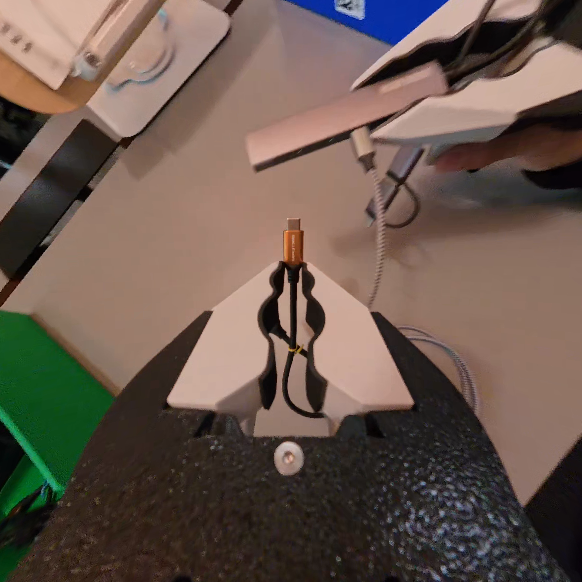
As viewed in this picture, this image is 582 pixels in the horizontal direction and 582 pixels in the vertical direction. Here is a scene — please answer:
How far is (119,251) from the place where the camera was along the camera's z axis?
321mm

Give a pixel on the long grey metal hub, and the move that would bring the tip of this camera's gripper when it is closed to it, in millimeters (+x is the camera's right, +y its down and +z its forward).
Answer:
(315, 138), offset (13, -66, -23)

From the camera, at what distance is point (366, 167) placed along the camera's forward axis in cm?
12.8

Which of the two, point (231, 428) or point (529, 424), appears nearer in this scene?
point (231, 428)

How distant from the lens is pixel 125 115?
13.99 inches

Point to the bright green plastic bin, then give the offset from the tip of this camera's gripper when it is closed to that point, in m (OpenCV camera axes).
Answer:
(38, 393), offset (-0.230, 0.108, 0.070)

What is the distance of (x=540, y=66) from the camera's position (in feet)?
0.374

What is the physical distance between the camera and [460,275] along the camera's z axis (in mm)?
228

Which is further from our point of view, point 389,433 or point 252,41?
point 252,41

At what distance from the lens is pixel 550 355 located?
203 mm

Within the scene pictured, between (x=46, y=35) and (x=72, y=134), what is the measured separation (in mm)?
204

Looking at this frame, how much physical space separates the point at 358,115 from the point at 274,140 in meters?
0.045

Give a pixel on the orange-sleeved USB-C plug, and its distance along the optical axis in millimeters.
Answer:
(293,242), 143 millimeters

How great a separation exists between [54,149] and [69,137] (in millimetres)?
32

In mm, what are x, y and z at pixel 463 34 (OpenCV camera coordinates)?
(85, -126, 120)

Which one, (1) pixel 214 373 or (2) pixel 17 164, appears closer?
(1) pixel 214 373

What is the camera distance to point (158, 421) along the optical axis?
60mm

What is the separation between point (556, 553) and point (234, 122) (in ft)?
1.839

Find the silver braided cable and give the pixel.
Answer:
(378, 239)

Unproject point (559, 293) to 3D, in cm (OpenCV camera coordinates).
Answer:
(22.9, 0.2, 20.9)

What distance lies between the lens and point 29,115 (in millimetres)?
1553
